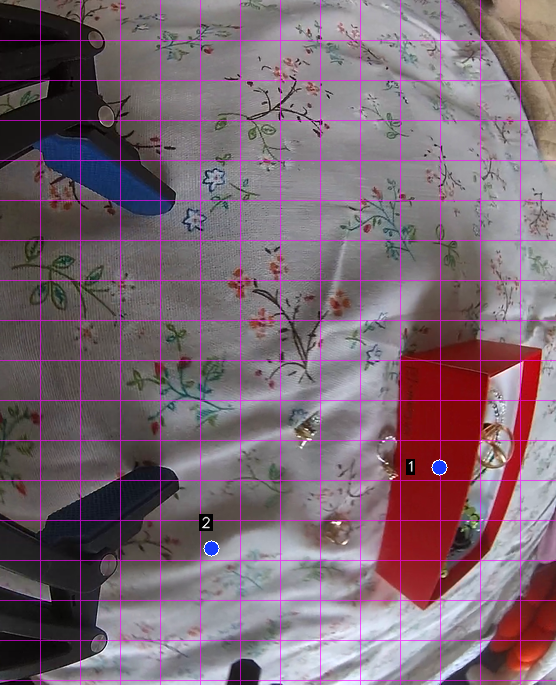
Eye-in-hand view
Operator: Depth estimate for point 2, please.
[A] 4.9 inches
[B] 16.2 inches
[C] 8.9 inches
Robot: A
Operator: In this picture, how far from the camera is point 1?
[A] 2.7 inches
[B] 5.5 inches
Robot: B
